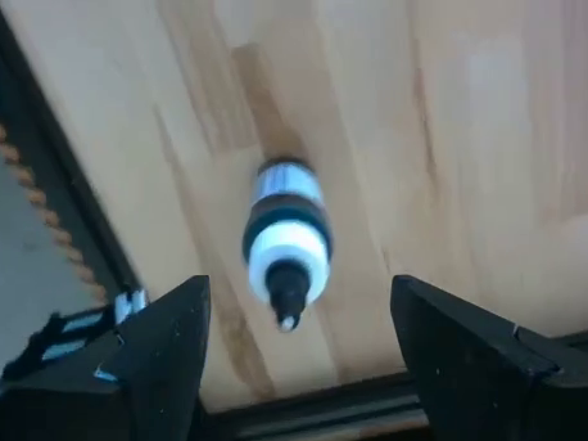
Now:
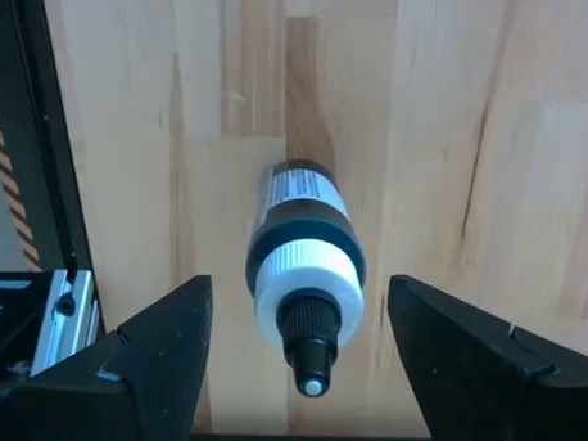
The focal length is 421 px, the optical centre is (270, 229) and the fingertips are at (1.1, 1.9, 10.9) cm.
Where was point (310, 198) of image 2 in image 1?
[278, 192]
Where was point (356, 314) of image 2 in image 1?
[324, 270]
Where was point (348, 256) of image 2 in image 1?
[314, 227]
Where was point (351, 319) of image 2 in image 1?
[320, 275]
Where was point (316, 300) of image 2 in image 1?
[289, 266]
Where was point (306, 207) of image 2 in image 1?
[276, 200]
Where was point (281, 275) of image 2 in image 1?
[263, 254]
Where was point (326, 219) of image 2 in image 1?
[293, 205]
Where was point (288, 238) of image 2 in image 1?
[265, 226]
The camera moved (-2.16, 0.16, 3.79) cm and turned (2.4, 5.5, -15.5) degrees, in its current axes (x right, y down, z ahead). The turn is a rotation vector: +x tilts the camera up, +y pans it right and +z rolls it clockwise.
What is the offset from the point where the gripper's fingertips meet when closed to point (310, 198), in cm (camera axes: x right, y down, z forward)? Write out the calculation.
Match in image 1: (278, 192)
Lens distortion: small
Without the rotation = (278, 192) rotated by (-2.4, -5.5, 15.5) degrees = (245, 208)
Shift in x = 245 - 310 = -65 px
Pixels from centre = 245 - 270 = -25 px
Depth = (focal length × move right - pixels from centre × move ahead) / shift = (421 × (-2.16) - (-25) × 3.79) / (-65) = (-909.36 - (-94.75)) / (-65) = -814.61 / (-65) = 12.5 cm
Right of the camera = (x - centre x) × depth / focal length = (310 - 270) × 12.5 / 421 = 1.2 cm
Down from the camera = (y - centre y) × depth / focal length = (198 - 229) × 12.5 / 421 = -0.9 cm
From the fingertips = (right, down, depth) - fingertips = (1.2, -0.9, 12.5) - (1.1, 1.9, 10.9) = (0.1, -2.8, 1.6) cm
Between the fingers? no
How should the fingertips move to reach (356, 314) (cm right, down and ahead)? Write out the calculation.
Match in image 1: (324, 270)
Lens distortion: small
Without the rotation = (324, 270) rotated by (-2.4, -5.5, 15.5) degrees = (269, 295)
Shift in x = 269 - 356 = -87 px
Pixels from centre = 269 - 270 = -1 px
Depth = (focal length × move right - pixels from centre × move ahead) / shift = (421 × (-2.16) - (-1) × 3.79) / (-87) = (-909.36 - (-3.79)) / (-87) = -905.57 / (-87) = 10.4 cm
Right of the camera = (x - centre x) × depth / focal length = (356 - 270) × 10.4 / 421 = 2.1 cm
Down from the camera = (y - centre y) × depth / focal length = (314 - 229) × 10.4 / 421 = 2.1 cm
From the fingertips = (right, down, depth) - fingertips = (2.1, 2.1, 10.4) - (1.1, 1.9, 10.9) = (1.0, 0.2, -0.5) cm
Between the fingers? yes
